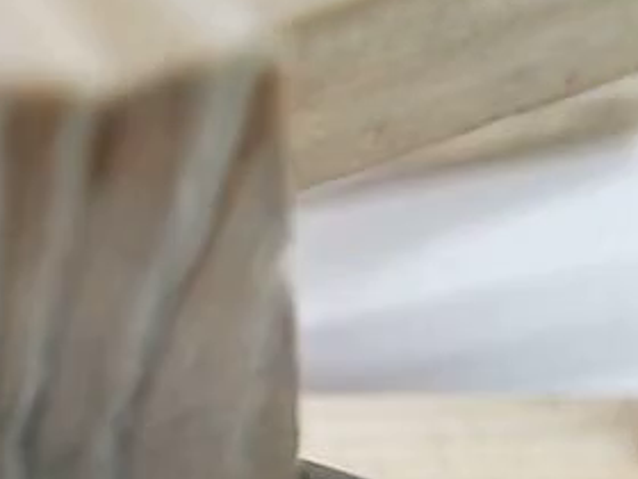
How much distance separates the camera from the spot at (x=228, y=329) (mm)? In camera coordinates, the spot at (x=228, y=329) has a depth of 58 millimetres.
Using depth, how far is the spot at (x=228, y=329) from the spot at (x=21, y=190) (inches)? The 3D distance between the spot at (x=228, y=329) and the spot at (x=21, y=190) comes to 0.8 inches.
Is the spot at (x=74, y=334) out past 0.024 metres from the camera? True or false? true
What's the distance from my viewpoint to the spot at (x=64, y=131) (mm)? The camera is separated from the spot at (x=64, y=131) by 49 millimetres.
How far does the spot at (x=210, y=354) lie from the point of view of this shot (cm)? Relative to the camera, the spot at (x=210, y=354) sits at a depth of 5.8 centimetres.
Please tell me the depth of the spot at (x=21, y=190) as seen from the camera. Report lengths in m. The range from the camera to the spot at (x=21, y=190) is 0.050 metres.
